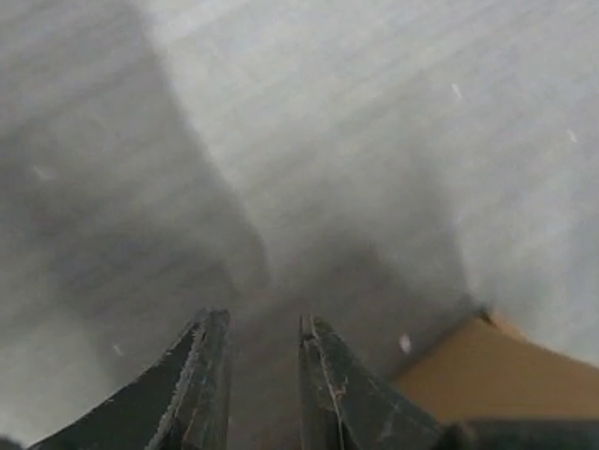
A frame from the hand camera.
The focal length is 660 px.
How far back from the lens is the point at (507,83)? 17.8cm
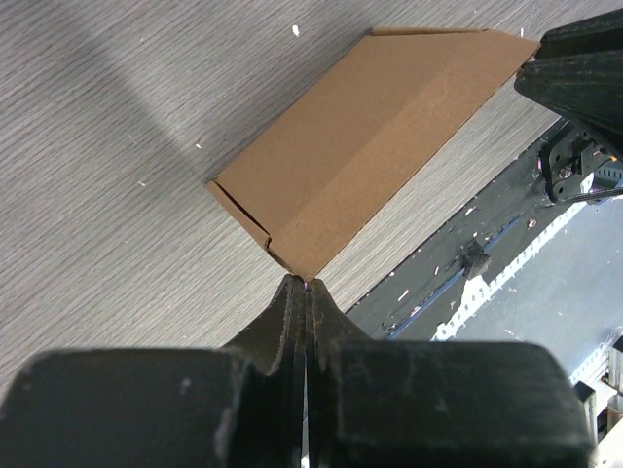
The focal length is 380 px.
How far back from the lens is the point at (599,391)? 68.7cm
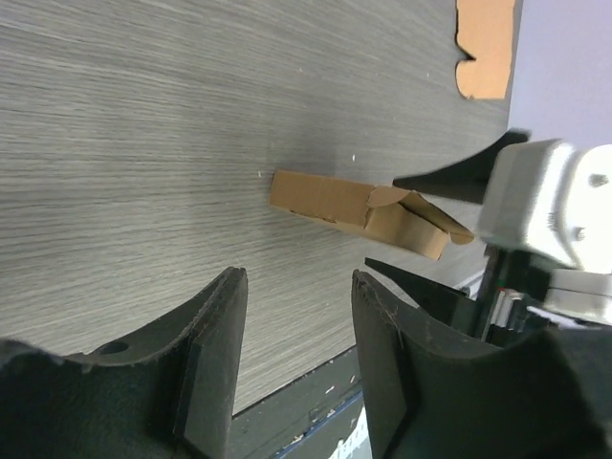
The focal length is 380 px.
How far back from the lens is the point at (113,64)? 17.8cm
